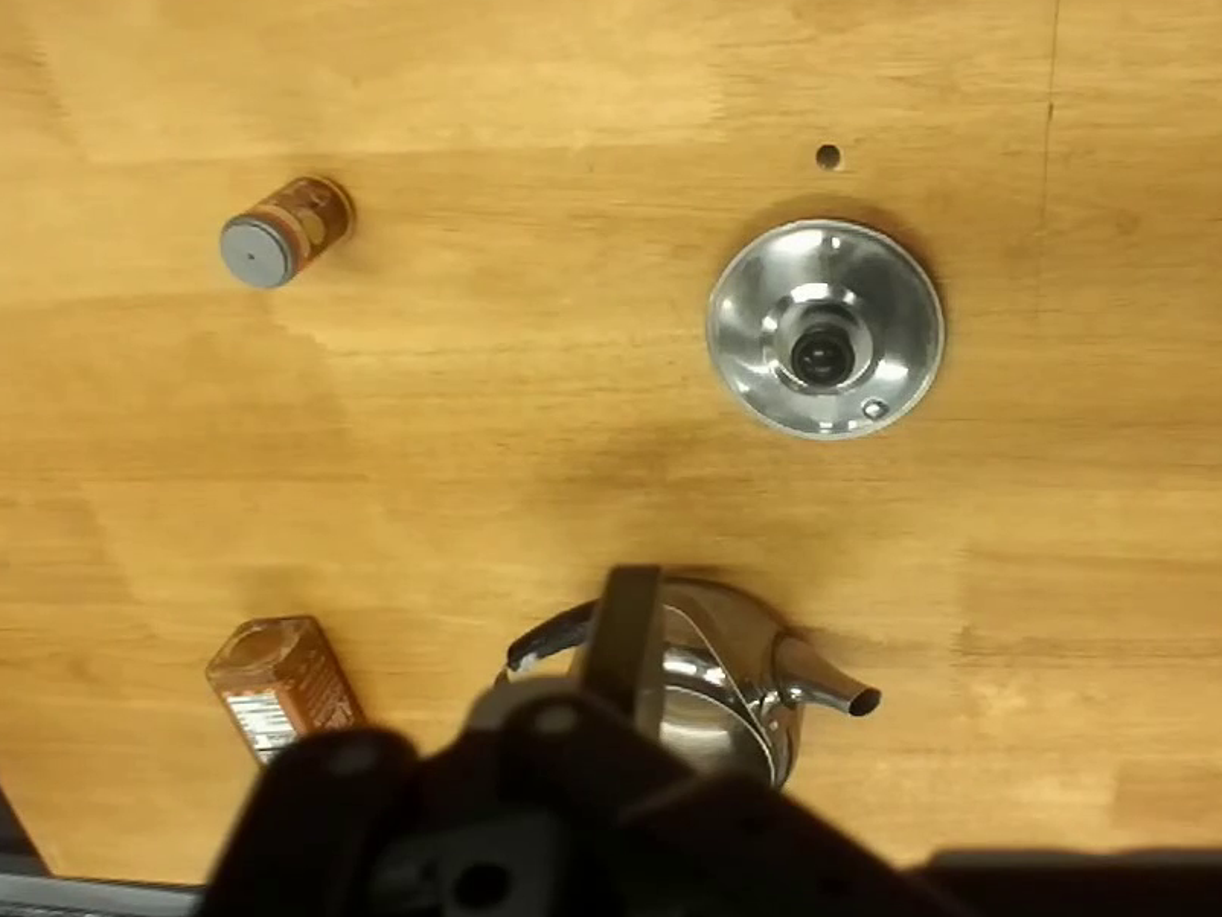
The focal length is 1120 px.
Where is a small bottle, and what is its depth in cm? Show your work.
Location: (296, 223)
Edge pixels: (265, 196), (308, 264)
Size in pixels = √((308 - 265)² + (264 - 196)²) = 80 px
Real size ≈ 2.9 cm
Depth = focal length × real size / size in pixels = 1120 × 2.9 / 80 = 40.6 cm
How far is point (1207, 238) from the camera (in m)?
0.420
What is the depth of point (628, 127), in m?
0.423
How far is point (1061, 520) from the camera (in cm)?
49.1
